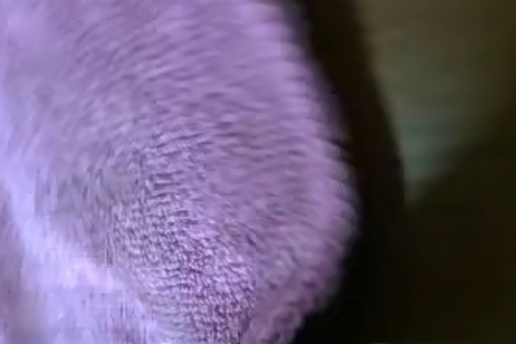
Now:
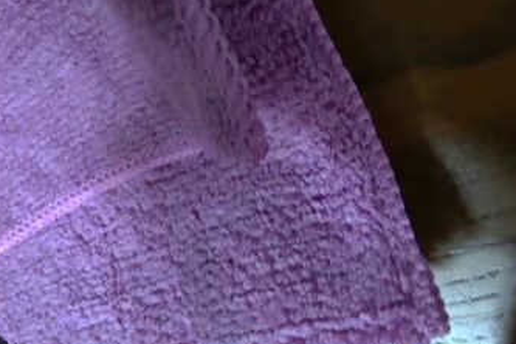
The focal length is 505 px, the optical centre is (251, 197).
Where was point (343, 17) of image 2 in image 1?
moved
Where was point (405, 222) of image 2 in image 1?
moved
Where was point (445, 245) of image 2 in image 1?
moved
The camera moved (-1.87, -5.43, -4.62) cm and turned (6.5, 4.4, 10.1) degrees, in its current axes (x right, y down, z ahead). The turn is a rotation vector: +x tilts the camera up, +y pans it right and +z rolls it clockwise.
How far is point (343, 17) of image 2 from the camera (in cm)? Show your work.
Match in image 1: it moved, so can't triangulate
Depth ≈ 9.9 cm
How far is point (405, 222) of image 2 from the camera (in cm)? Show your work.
Match in image 1: it moved, so can't triangulate
Depth ≈ 9.7 cm
